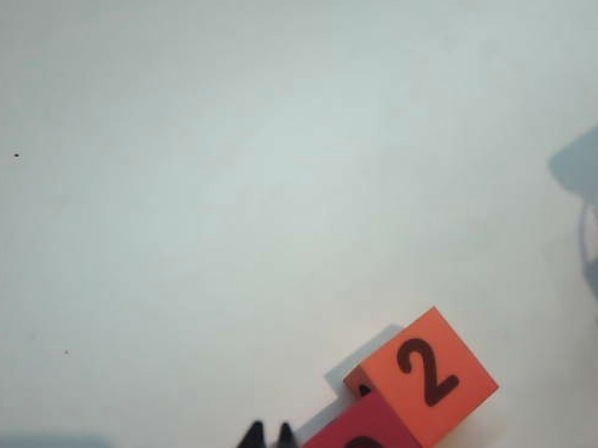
<question>distance camera the spot at pixel <242, 133>
A. 374 mm
B. 188 mm</question>
<answer>A.</answer>
<question>What's the z-distance of the spot at pixel <350, 428> from the camera?
A. 70 mm
B. 132 mm
C. 252 mm
D. 478 mm</question>
<answer>C.</answer>
<question>I need the actual distance from the spot at pixel <299, 335> to the spot at pixel <202, 57>, not the on-screen one.
A. 136 mm
B. 331 mm
C. 212 mm</question>
<answer>C.</answer>
<question>depth of the spot at pixel <202, 57> relative to the spot at pixel <500, 316>, how much more
A. 296 mm
B. 65 mm
C. 139 mm
D. 30 mm</question>
<answer>B.</answer>
<question>The spot at pixel <370, 156>: less than 500 mm from camera?
A. Yes
B. No</question>
<answer>A.</answer>
<question>How far does the spot at pixel <203, 348> sit from the spot at pixel <370, 156>?
A. 624 mm
B. 1204 mm
C. 323 mm
D. 167 mm</question>
<answer>D.</answer>
